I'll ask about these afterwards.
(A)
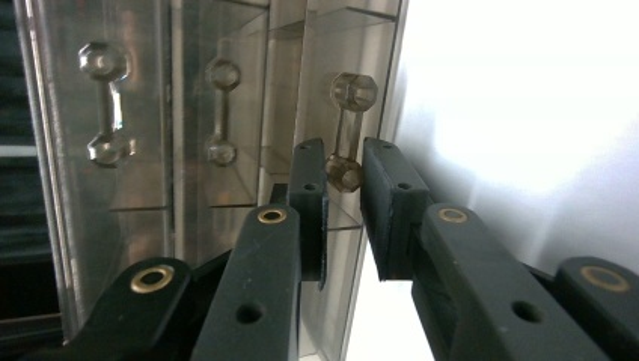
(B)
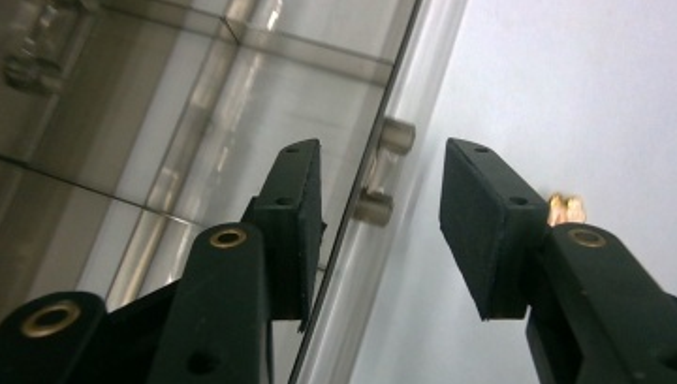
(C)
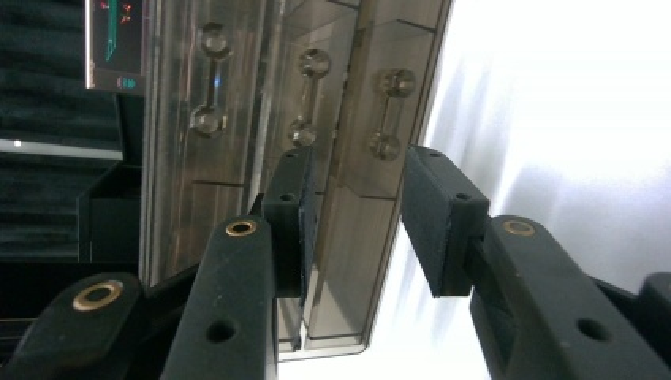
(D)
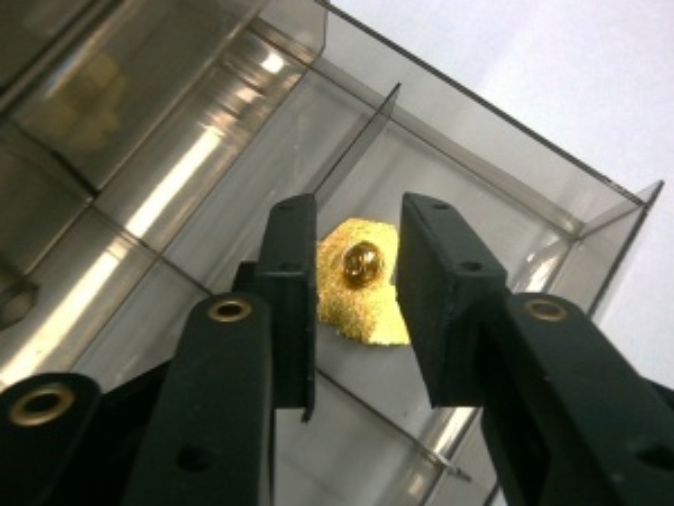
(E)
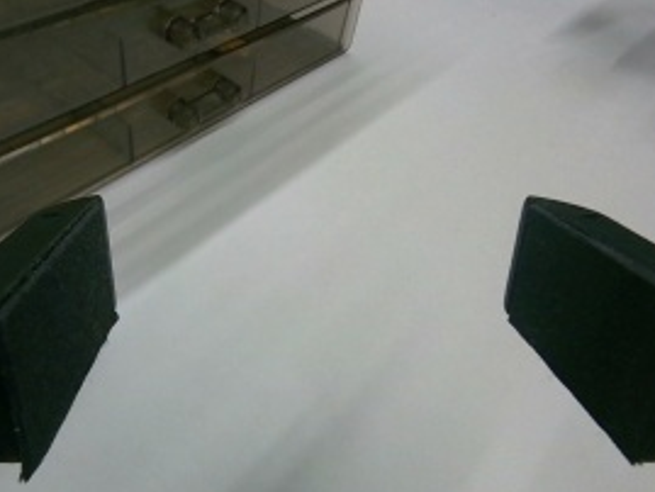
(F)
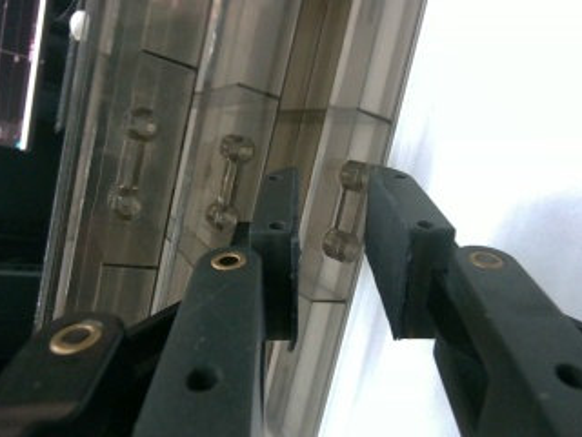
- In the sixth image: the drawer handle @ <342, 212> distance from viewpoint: 6.2 inches
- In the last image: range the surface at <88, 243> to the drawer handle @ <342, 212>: 3.6 inches
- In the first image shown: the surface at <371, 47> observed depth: 4.2 inches
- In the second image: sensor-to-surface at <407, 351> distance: 5.3 inches
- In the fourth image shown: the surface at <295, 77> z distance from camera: 6.0 inches
